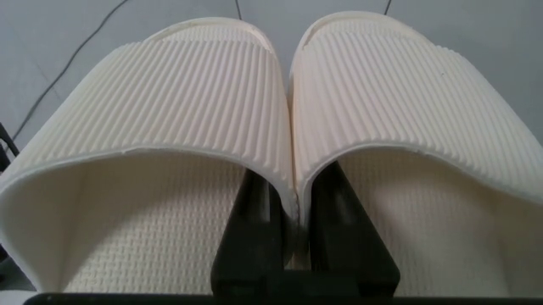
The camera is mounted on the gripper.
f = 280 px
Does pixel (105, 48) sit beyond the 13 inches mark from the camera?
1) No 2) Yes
2
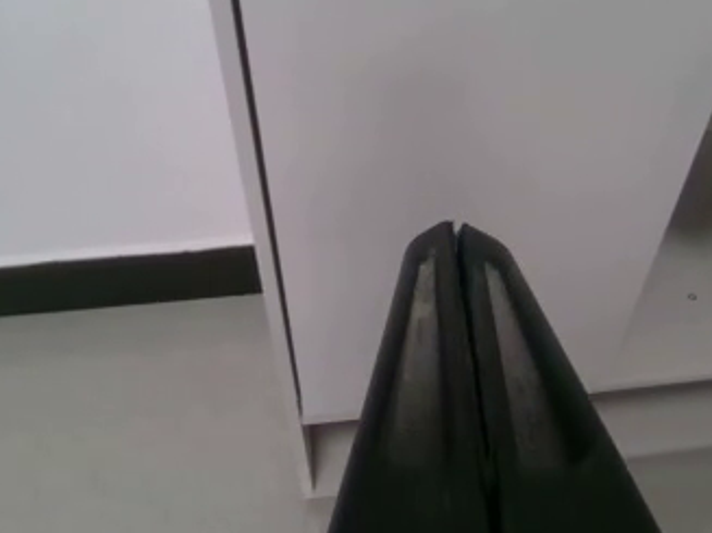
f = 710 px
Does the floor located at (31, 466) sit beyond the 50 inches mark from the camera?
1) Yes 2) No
2
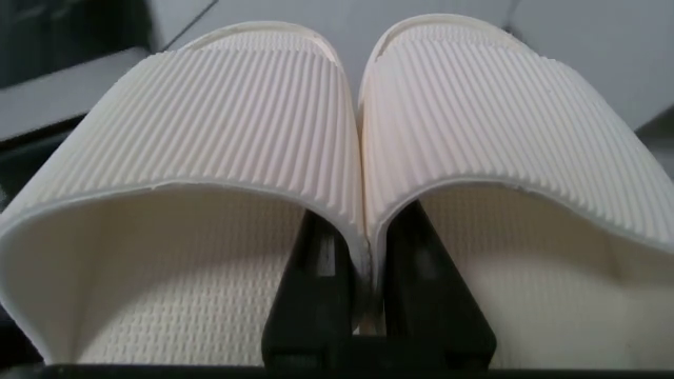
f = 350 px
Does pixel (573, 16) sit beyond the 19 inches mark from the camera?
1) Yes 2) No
2
